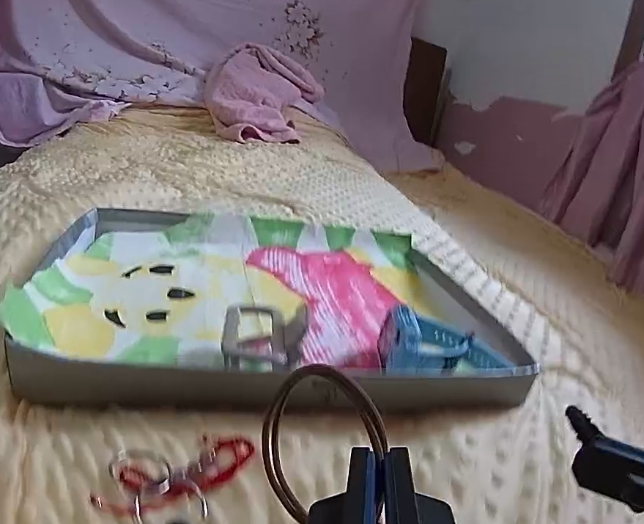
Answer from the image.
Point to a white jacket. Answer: White jacket not found.
How far away from the viewer does the surface at <103, 150> sit (inches)? Digits only. Answer: 31.0
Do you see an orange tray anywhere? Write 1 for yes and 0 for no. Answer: 0
If I'm looking through this camera, how far away is the surface at <187, 401> (inches)? Digits only. Answer: 8.7
